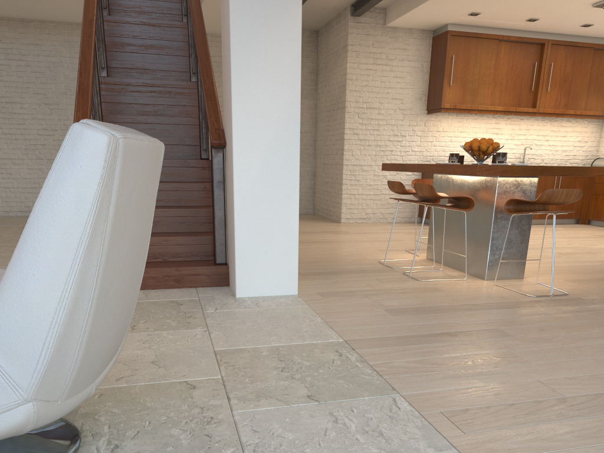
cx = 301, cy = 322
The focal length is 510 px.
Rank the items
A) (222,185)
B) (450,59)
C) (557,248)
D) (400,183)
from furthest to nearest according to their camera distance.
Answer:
(450,59) > (557,248) > (400,183) > (222,185)

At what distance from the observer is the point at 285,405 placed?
2018mm

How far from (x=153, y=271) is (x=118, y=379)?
5.45ft

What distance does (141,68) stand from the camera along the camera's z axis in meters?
5.31

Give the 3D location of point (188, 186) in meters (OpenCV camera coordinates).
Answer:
(-0.96, -1.15, 4.35)

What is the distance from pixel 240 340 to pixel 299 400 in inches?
31.1

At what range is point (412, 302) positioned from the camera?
3543 millimetres

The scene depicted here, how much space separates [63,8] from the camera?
702 centimetres

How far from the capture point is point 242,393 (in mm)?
2114

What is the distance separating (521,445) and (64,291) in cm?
150

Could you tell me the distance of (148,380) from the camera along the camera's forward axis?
2227 mm

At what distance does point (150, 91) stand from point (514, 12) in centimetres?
484

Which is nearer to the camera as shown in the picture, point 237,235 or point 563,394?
point 563,394

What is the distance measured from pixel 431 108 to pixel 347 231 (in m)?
2.45

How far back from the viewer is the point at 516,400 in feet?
6.86

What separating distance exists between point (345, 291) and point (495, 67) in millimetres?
5737

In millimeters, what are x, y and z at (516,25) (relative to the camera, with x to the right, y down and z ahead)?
(3043, -4200, 7279)

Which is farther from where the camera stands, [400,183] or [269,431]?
[400,183]

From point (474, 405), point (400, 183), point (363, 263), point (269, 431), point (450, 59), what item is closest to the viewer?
point (269, 431)

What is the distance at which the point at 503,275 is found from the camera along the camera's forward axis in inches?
169

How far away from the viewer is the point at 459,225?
180 inches

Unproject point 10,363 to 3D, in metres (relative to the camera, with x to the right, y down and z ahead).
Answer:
(-0.67, 0.09, 1.18)
